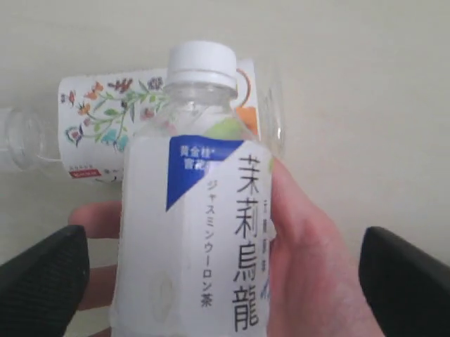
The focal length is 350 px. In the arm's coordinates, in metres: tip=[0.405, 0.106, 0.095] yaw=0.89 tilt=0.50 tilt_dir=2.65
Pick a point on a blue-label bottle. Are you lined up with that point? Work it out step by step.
Blue-label bottle: at (204, 211)
Spot straight below the gripper: (228, 252)
Error right in the picture: about -0.006 m
Error up in the picture: about 0.014 m
Picture right, in the arm's axes = (cos(yaw), sin(yaw)) = (cos(0.89), sin(0.89)) = (0.629, 0.777)
Picture up, in the arm's axes = (-sin(yaw), cos(yaw)) = (-0.777, 0.629)
Move = error right * picture right + error up * picture up = -0.006 * (0.629, 0.777) + 0.014 * (-0.777, 0.629) = (-0.015, 0.004) m
Target = tip + move = (0.405, 0.106) + (-0.015, 0.004) = (0.390, 0.110) m
Length of the move = sqrt((-0.015)^2 + 0.004^2) = 0.016 m
Lined up (within 0.02 m)? 0.016 < 0.02, so yes
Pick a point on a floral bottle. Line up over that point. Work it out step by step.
Floral bottle: at (106, 119)
Spot straight below the gripper: (228, 252)
Error right in the picture: about -0.074 m
Error up in the picture: about 0.062 m
Picture right, in the arm's axes = (cos(yaw), sin(yaw)) = (cos(0.89), sin(0.89)) = (0.629, 0.777)
Picture up, in the arm's axes = (-sin(yaw), cos(yaw)) = (-0.777, 0.629)
Move = error right * picture right + error up * picture up = -0.074 * (0.629, 0.777) + 0.062 * (-0.777, 0.629) = (-0.095, -0.019) m
Target = tip + move = (0.405, 0.106) + (-0.095, -0.019) = (0.310, 0.087) m
Length of the move = sqrt((-0.095)^2 + (-0.019)^2) = 0.097 m
Already lined up (within 0.02 m)? 0.097 >= 0.02, so no
